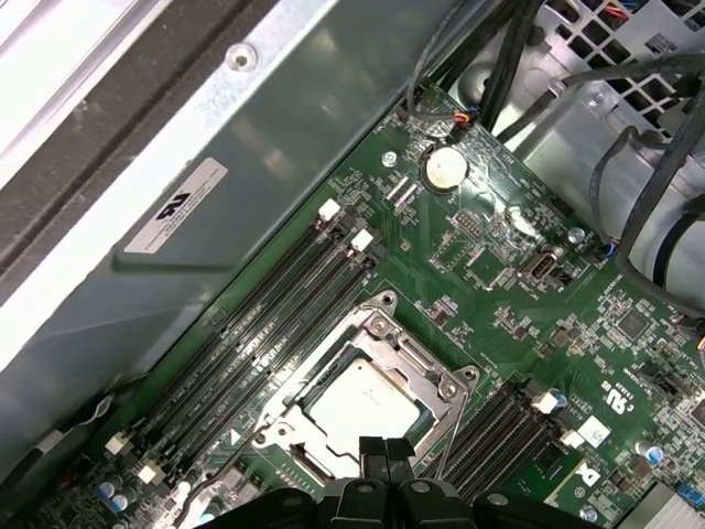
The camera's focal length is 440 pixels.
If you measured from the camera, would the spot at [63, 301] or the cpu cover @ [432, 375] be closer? The spot at [63, 301].
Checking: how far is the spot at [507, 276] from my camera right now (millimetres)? 217 mm.
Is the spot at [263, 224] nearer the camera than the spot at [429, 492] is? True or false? False.
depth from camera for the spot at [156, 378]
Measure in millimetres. 217 mm.
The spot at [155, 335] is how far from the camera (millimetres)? 198 mm.
